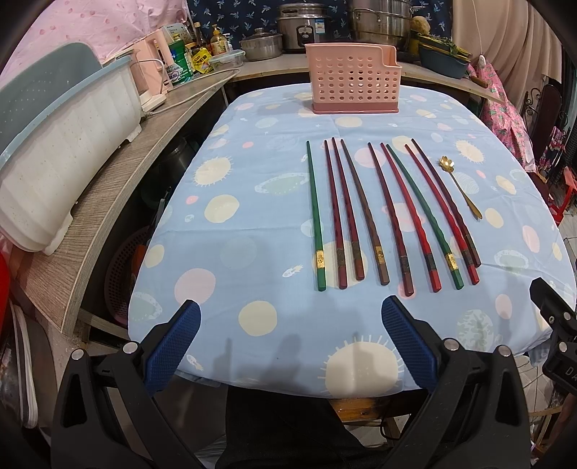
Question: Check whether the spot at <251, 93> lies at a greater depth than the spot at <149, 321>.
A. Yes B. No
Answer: A

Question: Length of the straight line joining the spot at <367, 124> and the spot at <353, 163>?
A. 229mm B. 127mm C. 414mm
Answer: B

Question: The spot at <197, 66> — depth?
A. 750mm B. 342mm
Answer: A

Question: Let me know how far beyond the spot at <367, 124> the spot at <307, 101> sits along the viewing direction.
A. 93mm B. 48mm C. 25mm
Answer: A

